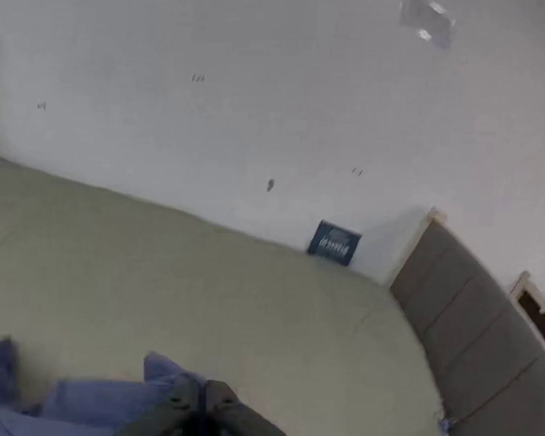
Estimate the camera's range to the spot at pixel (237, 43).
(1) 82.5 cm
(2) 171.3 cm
1
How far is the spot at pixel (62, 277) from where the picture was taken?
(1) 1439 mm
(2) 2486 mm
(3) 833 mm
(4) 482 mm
4
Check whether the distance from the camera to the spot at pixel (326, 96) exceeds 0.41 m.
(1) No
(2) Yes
2
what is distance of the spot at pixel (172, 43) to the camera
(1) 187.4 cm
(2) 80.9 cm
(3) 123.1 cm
2
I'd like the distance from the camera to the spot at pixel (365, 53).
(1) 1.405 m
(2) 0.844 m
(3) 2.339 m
2
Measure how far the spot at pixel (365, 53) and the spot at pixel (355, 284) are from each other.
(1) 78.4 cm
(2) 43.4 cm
1
